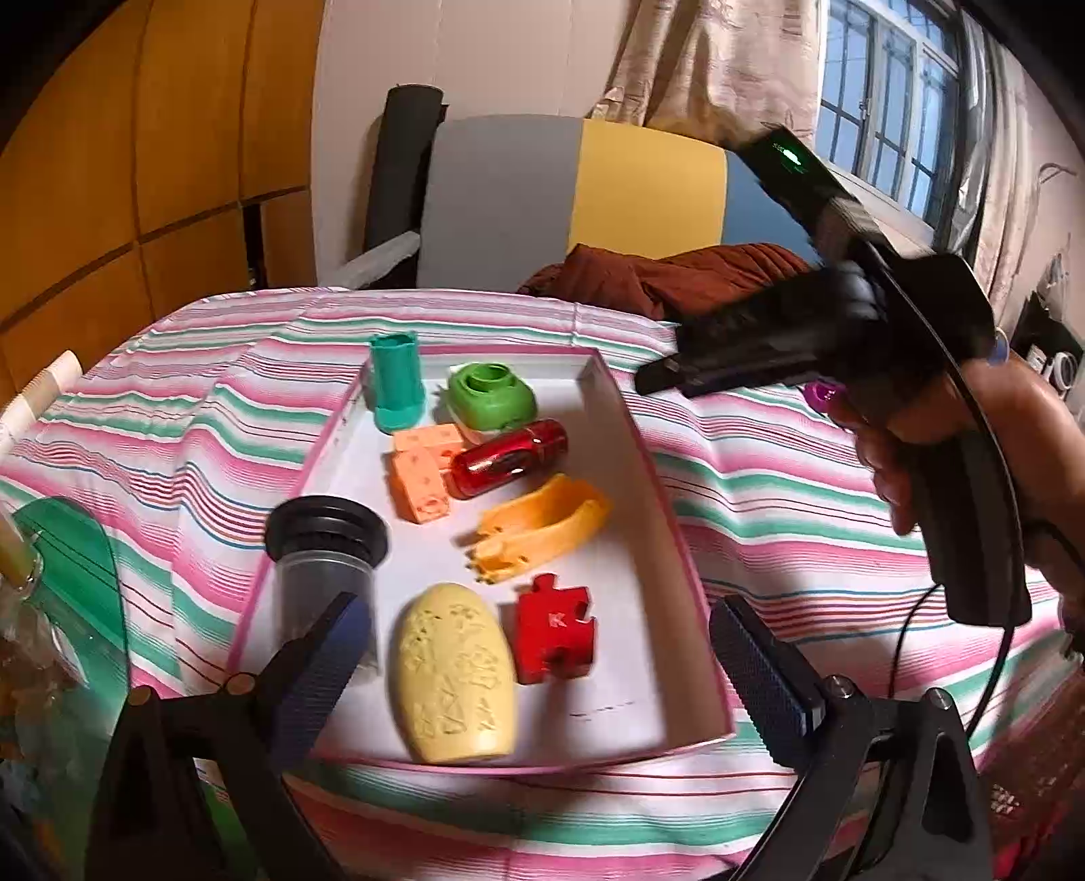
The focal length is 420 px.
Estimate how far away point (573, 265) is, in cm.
49.5
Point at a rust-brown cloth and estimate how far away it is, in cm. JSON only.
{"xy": [679, 278], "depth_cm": 52.6}
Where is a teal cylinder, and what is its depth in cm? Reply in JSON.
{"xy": [397, 379], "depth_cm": 27.3}
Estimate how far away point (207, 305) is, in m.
0.497
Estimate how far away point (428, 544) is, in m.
0.206
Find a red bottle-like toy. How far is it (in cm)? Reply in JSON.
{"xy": [509, 457], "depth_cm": 23.1}
